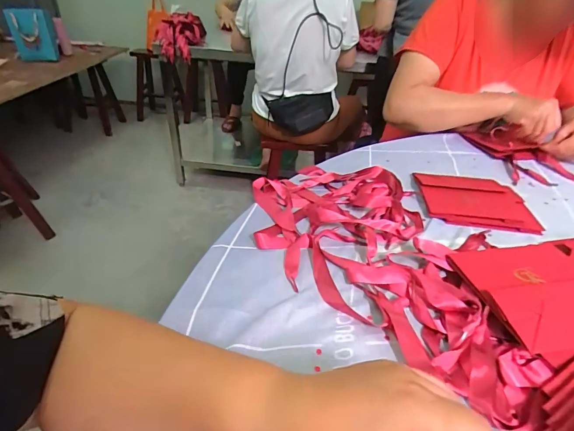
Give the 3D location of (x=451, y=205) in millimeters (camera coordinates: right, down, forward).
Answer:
(252, -16, 532)

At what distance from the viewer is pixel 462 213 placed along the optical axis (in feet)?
1.713

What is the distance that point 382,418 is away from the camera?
0.579 ft

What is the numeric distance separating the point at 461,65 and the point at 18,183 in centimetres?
191.2

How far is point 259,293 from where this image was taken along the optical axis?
0.386 metres

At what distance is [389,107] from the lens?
2.639 ft

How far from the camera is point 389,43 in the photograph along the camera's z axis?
54.85 inches

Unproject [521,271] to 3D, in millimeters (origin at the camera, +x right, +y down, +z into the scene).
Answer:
(270, 65, 401)

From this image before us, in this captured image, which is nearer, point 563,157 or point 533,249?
point 533,249

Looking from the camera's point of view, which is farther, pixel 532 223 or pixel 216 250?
pixel 532 223

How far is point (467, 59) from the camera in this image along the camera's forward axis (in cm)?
77.0

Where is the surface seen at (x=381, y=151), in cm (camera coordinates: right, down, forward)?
(19.4, -13.1, 71.8)

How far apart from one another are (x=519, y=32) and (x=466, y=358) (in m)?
0.728

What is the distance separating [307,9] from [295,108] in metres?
0.341

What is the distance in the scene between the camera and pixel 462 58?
774mm

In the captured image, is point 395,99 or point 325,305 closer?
point 325,305

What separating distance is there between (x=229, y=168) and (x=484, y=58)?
160.1cm

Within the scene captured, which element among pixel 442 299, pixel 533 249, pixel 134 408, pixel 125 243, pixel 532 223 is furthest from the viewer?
pixel 125 243

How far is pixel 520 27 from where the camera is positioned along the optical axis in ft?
2.389

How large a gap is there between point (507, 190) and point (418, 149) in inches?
8.02

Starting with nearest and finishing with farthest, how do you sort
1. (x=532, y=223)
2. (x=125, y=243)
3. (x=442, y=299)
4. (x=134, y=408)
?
(x=134, y=408) < (x=442, y=299) < (x=532, y=223) < (x=125, y=243)

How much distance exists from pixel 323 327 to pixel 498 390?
0.161 metres

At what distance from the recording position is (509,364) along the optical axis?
1.026ft
